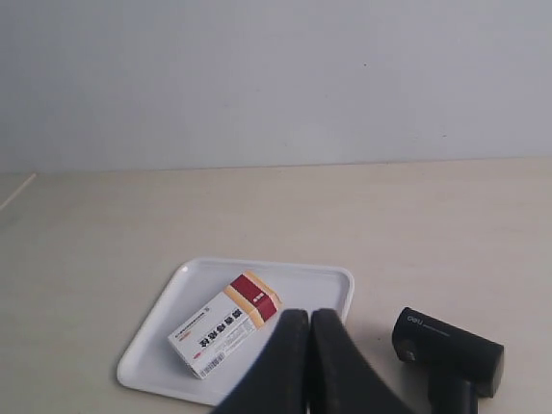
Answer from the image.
The width across the box works out to 6.2 cm.
Between the box and the barcode scanner, the one lying at greater depth is the box.
In camera coordinates, the tray has a depth of 57.5 cm.
The overall length of the box works out to 12.3 cm.
